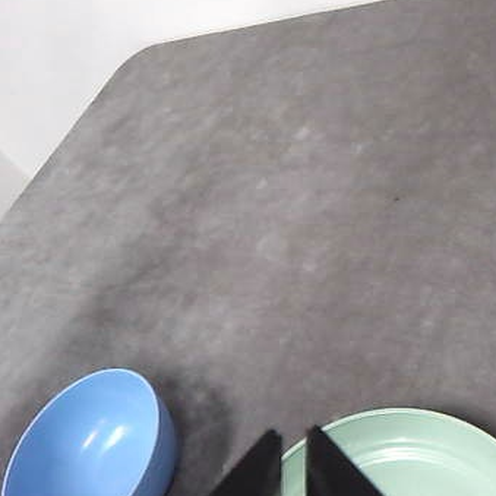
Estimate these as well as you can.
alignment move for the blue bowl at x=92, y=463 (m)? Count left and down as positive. 0.154, 0.238
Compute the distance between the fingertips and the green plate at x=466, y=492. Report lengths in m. 0.277
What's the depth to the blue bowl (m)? 0.514
